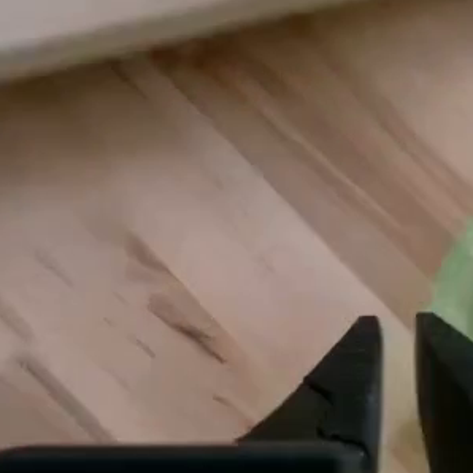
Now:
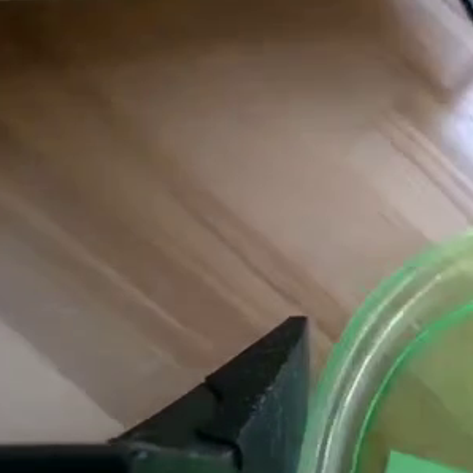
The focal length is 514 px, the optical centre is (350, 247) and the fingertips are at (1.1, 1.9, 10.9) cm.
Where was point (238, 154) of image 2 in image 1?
[429, 97]
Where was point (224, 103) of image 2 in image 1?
[421, 58]
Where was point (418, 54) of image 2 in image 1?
out of view
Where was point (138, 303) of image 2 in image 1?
[362, 199]
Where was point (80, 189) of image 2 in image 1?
[328, 124]
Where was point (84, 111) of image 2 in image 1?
[330, 70]
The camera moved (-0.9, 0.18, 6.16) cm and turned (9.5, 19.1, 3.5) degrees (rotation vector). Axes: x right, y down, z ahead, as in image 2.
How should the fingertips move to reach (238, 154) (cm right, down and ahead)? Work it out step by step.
In image 1: (429, 97)
Lens distortion: small
Corrected for the turn = (429, 97) rotated by (-9.5, -19.1, -3.5) degrees = (249, 187)
Parallax in y = 187 - 154 = 33 px
Pixels from centre = 187 - 247 = -60 px
Depth = (focal length · move down - pixels from centre · move ahead) / parallax = (514 · 0.18 - (-60) · 6.16) / 33 = (92.52 - (-369.6)) / 33 = 462.12 / 33 = 14.0 cm
Right of the camera = (x - centre x) · depth / focal length = (238 - 350) · 14.0 / 514 = -3.1 cm
Down from the camera = (y - centre y) · depth / focal length = (154 - 247) · 14.0 / 514 = -2.5 cm
Offset = (right, down, depth) - fingertips = (-3.1, -2.5, 14.0) - (1.1, 1.9, 10.9) = (-4.2, -4.4, 3.1) cm
Between the fingers? no
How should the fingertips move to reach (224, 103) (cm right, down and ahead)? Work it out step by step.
In image 1: (421, 58)
Lens distortion: small
Corrected for the turn = (421, 58) rotated by (-9.5, -19.1, -3.5) degrees = (239, 150)
Parallax in y = 150 - 103 = 47 px
Pixels from centre = 150 - 247 = -97 px
Depth = (focal length · move down - pixels from centre · move ahead) / parallax = (514 · 0.18 - (-97) · 6.16) / 47 = (92.52 - (-597.52)) / 47 = 690.04 / 47 = 14.7 cm
Right of the camera = (x - centre x) · depth / focal length = (224 - 350) · 14.7 / 514 = -3.6 cm
Down from the camera = (y - centre y) · depth / focal length = (103 - 247) · 14.7 / 514 = -4.1 cm
Offset = (right, down, depth) - fingertips = (-3.6, -4.1, 14.7) - (1.1, 1.9, 10.9) = (-4.7, -6.0, 3.8) cm
Between the fingers? no
